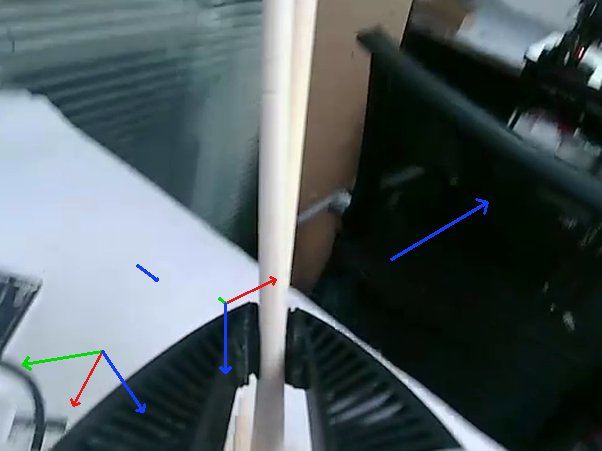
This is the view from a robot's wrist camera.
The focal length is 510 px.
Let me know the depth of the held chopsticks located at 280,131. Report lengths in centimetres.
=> 11.6 cm.
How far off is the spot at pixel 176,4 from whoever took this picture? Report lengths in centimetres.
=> Depth: 88.2 cm.
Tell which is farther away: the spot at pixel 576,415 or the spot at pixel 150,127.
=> The farther one is the spot at pixel 150,127.
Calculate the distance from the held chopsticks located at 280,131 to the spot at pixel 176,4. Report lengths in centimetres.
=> Close to 87.1 cm.
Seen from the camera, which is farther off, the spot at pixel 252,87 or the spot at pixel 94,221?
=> That's the spot at pixel 252,87.
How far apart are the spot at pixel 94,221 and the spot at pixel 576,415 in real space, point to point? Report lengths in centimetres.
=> ~61.1 cm
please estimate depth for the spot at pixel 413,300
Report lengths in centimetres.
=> I'd say 74.6 cm.
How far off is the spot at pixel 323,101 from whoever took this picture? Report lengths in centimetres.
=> I'd say 115.1 cm.
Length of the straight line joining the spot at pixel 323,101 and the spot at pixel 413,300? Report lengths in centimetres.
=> 56.9 cm
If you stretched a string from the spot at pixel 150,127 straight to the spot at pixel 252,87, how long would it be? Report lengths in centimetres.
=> Just about 27.6 cm.
